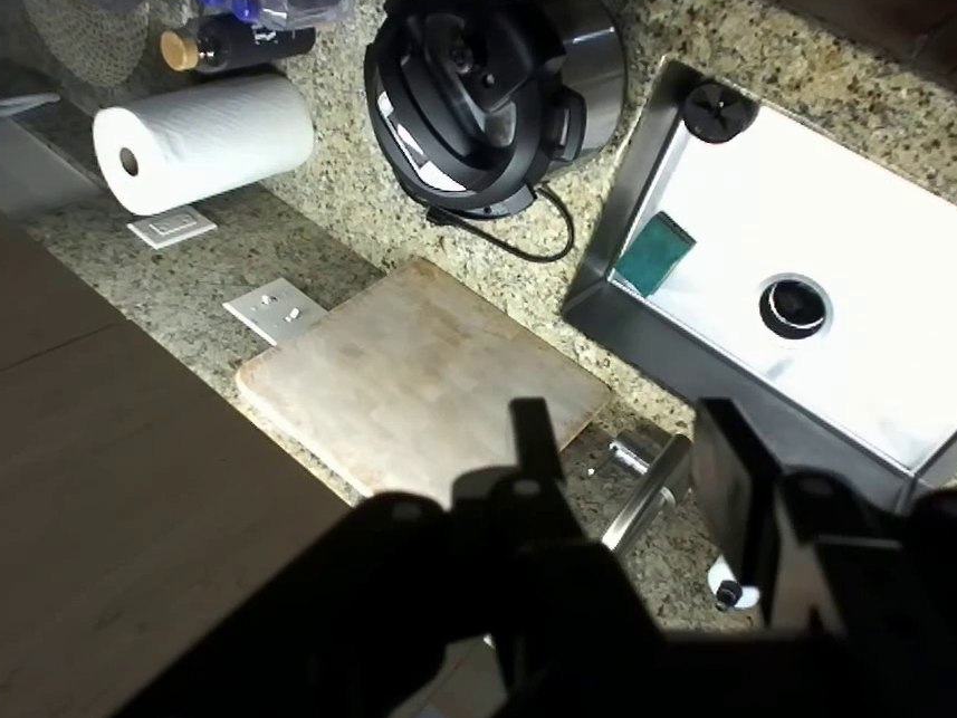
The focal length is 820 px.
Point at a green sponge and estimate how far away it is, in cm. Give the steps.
Pixel: (659, 246)
Endpoints: (629, 283), (677, 225)
Span in pixels = √((677 - 629)² + (283 - 225)²) = 75 px
Real span ≈ 10.9 cm
Depth = focal length · real span / span in pixels = 820 · 10.9 / 75 = 119.2 cm
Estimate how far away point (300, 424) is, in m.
1.00
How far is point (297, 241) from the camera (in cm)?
134.6
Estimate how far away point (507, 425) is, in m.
1.08
